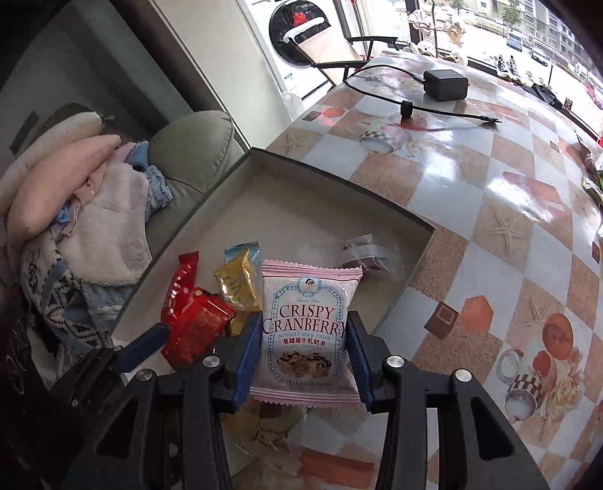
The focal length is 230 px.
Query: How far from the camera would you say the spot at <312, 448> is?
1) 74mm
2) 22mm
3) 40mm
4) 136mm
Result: 4
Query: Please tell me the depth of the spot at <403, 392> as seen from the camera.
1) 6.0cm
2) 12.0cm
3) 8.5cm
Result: 1
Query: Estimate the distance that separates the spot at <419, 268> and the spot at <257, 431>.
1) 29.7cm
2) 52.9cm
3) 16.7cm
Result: 3
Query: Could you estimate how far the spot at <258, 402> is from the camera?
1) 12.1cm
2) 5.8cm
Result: 1
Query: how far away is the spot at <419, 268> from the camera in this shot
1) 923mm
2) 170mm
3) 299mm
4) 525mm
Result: 2
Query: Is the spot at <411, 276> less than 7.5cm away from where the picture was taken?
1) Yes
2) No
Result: 2
